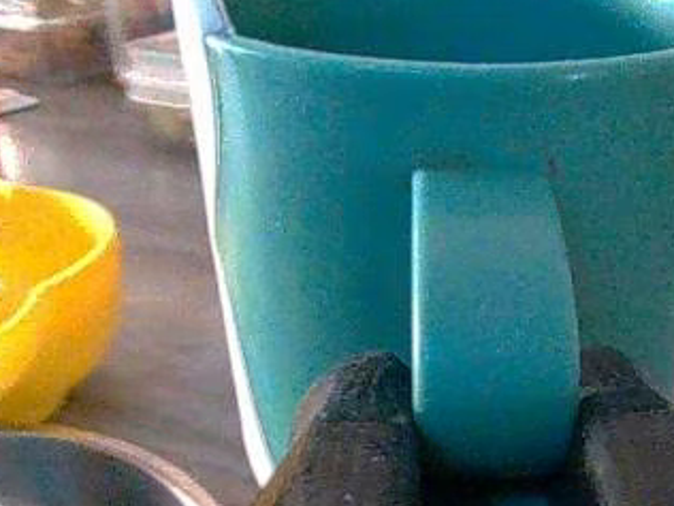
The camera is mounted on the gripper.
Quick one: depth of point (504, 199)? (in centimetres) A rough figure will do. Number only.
9
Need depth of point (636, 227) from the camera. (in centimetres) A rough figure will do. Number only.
10
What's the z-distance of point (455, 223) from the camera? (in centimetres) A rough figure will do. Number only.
9
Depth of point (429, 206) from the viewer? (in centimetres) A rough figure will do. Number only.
9
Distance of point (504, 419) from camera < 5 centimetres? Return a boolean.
false
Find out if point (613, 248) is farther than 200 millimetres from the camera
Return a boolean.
false
